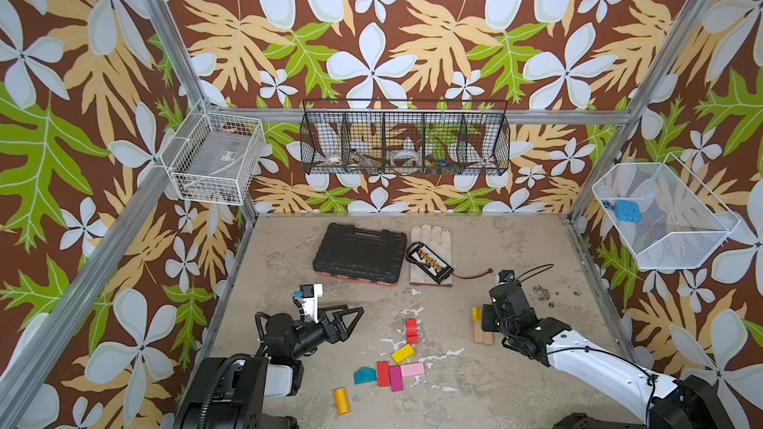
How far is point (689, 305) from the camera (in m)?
0.768
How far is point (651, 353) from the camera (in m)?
0.893
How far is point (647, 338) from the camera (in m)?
0.908
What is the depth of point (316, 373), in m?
0.877
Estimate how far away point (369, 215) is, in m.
1.264
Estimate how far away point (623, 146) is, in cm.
101.0
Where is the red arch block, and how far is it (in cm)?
(412, 328), 94.4 cm
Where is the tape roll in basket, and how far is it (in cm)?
(403, 157), 100.1 cm
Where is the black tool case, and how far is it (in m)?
(345, 252), 1.057 m
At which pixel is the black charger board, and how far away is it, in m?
(419, 254), 1.068 m
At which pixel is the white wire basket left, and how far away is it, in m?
(215, 163), 0.864 m
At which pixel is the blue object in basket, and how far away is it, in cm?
(628, 211), 87.4 cm
